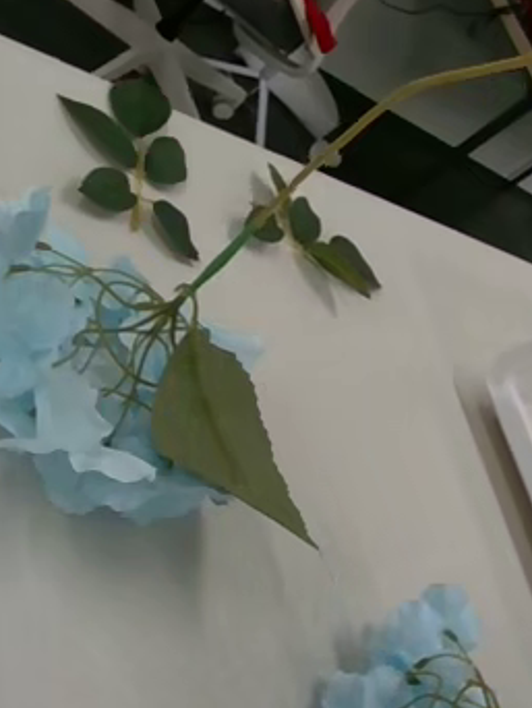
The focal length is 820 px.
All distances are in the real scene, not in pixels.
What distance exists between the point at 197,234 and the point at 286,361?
0.10 metres

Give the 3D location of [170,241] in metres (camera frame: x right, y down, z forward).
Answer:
(-0.058, -0.070, 0.498)

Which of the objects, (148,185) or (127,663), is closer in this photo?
(127,663)

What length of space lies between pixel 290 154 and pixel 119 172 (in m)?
1.92

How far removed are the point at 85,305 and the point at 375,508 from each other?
0.816ft

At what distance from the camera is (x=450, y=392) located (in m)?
0.67

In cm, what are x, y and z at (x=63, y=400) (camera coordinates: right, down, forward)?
(-8.0, 1.8, 32.5)

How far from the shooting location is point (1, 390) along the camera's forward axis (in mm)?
322

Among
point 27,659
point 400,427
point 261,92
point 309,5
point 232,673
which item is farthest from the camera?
point 261,92

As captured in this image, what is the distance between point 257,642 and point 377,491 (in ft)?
0.52

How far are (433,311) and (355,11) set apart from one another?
2.08 metres

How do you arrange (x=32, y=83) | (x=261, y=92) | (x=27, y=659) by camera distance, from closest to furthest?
(x=27, y=659) → (x=32, y=83) → (x=261, y=92)

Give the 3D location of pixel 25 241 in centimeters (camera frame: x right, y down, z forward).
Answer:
(-10.0, -4.7, 33.8)

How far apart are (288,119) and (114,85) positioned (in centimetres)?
198.2

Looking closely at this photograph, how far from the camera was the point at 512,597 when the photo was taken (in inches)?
23.02

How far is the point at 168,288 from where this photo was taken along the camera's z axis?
478mm

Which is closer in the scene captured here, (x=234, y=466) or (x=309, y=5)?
(x=234, y=466)

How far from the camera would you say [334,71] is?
2.71 metres

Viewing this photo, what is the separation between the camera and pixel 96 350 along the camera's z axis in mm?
353

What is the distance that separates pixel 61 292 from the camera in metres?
0.33

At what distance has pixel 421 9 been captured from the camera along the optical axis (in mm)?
2541

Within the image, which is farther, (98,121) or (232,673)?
(98,121)

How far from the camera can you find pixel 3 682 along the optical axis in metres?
0.31
